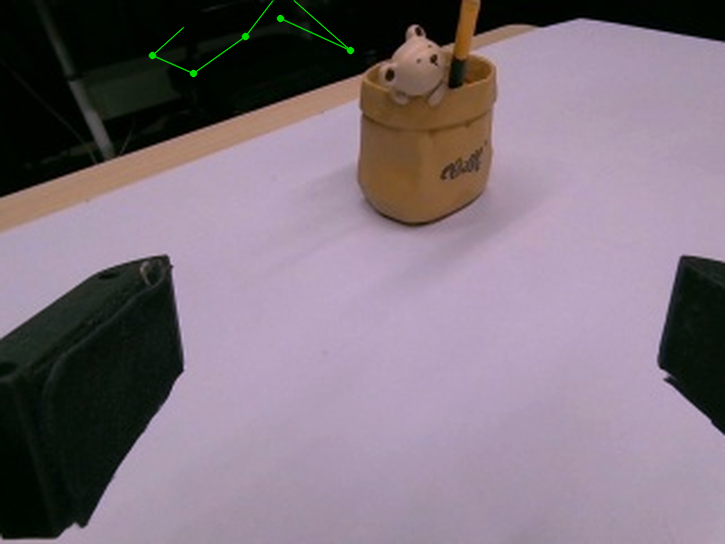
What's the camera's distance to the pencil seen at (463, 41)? 238 mm
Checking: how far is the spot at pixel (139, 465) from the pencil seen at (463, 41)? 235 mm
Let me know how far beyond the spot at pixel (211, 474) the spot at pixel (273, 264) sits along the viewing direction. 94 mm
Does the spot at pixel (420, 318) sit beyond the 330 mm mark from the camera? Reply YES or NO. NO
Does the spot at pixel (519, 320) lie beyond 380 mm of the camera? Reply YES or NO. NO
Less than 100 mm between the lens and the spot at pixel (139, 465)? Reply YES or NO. NO
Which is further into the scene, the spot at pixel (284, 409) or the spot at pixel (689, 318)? the spot at pixel (284, 409)
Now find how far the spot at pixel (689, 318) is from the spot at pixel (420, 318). 157 mm
